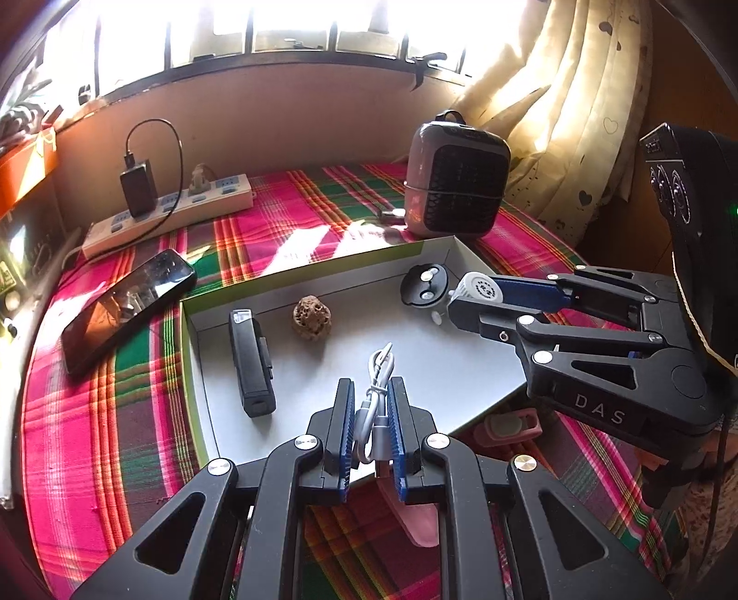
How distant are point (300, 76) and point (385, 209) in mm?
281

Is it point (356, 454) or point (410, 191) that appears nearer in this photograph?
point (356, 454)

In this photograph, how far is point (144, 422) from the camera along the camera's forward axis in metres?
0.136

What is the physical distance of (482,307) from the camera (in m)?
0.135

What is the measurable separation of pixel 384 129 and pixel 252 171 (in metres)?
0.256

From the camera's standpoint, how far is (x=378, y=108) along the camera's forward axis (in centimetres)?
41.9

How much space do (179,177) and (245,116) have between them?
0.149 m

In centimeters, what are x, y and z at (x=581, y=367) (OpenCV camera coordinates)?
(7.5, 1.9, 7.8)

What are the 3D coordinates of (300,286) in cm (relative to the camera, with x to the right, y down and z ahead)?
(-5.1, -2.1, 20.9)

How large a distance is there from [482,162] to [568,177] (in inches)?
21.83

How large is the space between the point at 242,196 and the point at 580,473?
44.3 cm

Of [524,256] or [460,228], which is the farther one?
[524,256]

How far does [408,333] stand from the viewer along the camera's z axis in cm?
21.3

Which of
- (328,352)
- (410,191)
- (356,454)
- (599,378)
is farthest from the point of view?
(410,191)

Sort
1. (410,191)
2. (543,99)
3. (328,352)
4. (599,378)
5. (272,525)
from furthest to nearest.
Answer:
(543,99), (410,191), (328,352), (599,378), (272,525)

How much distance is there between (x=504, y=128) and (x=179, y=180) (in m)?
0.590

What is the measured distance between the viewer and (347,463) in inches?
2.86

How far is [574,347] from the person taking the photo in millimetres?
91

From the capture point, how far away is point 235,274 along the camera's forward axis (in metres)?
0.237

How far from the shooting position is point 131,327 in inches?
6.95

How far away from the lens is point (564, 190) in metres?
0.603

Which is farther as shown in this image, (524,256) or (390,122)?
(390,122)

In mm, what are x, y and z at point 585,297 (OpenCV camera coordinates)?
(122, -9, 127)
